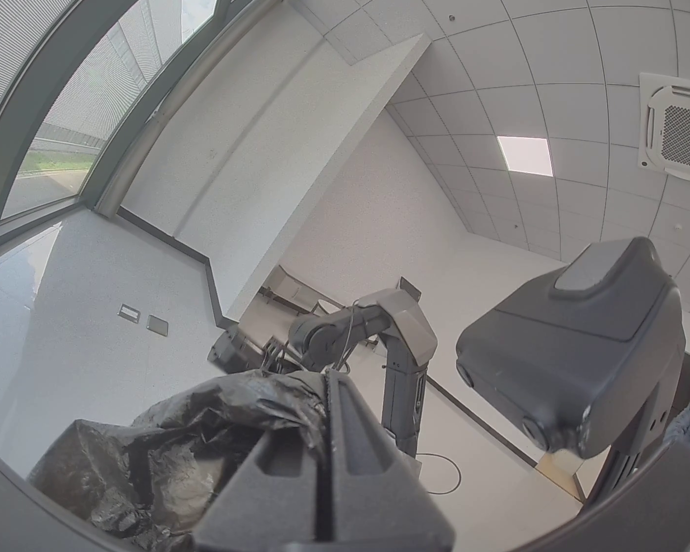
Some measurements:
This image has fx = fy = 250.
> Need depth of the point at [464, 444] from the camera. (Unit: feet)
10.2 feet
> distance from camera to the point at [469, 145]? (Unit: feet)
8.9 feet
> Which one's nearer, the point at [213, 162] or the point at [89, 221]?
the point at [89, 221]
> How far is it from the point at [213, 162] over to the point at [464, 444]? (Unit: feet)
15.5 feet
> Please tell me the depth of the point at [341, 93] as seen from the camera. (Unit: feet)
7.1 feet
